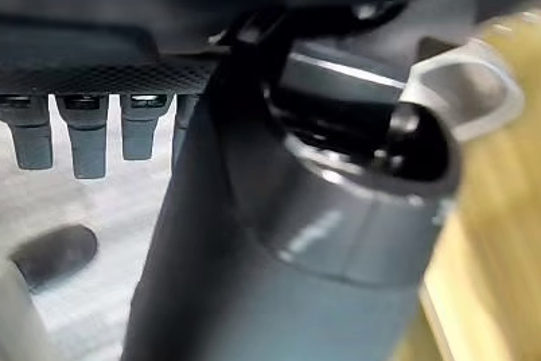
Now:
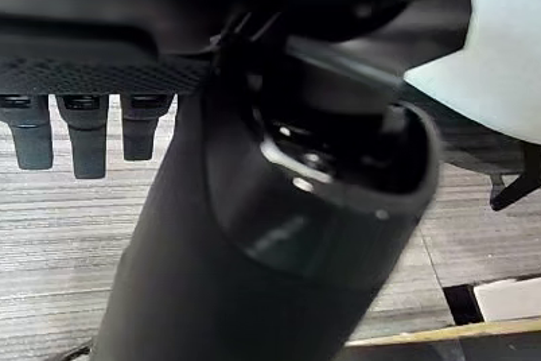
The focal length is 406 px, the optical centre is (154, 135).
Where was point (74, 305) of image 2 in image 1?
hidden
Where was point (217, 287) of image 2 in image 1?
on the gripper
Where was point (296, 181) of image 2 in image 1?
moved
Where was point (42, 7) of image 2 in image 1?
on the gripper
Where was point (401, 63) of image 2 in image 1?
on the gripper
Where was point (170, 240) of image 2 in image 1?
on the gripper
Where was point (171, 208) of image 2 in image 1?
on the gripper
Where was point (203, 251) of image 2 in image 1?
on the gripper
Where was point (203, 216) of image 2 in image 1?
on the gripper
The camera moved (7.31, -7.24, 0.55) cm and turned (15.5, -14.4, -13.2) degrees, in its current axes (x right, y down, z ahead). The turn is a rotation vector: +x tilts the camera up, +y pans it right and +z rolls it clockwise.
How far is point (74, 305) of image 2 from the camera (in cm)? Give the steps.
Same point in image 1: hidden, so can't triangulate
Depth ≈ 56.6 cm
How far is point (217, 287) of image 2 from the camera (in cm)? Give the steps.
Same point in image 1: it moves with the camera, so can't triangulate
Depth ≈ 6.4 cm
